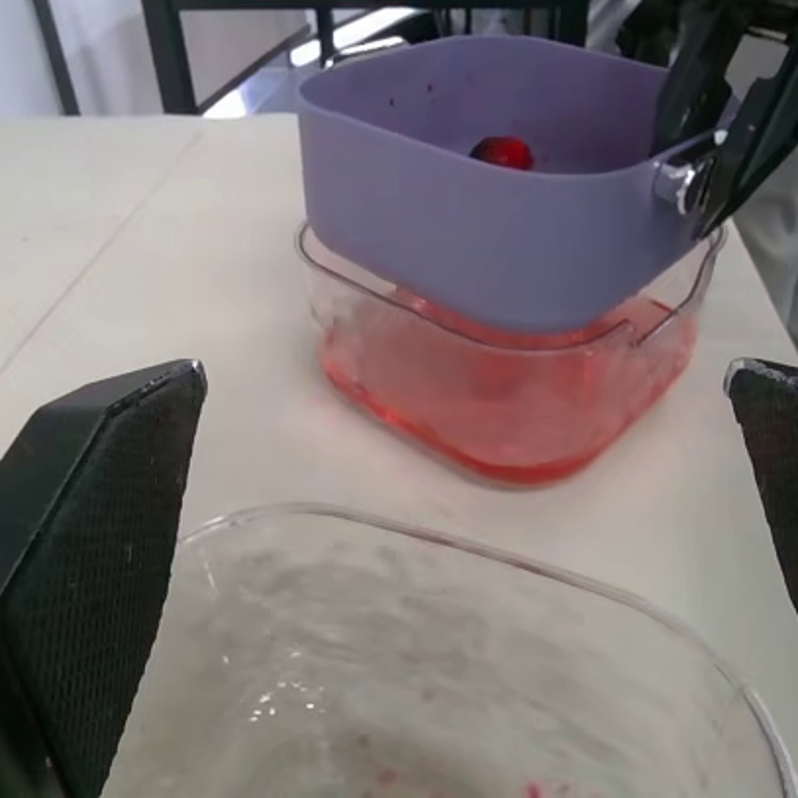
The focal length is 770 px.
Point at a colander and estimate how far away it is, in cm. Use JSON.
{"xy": [497, 218], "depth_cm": 23.6}
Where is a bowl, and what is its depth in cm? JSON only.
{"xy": [436, 644], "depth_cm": 24.8}
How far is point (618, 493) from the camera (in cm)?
30.1
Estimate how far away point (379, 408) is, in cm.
33.2
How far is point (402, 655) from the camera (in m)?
0.245
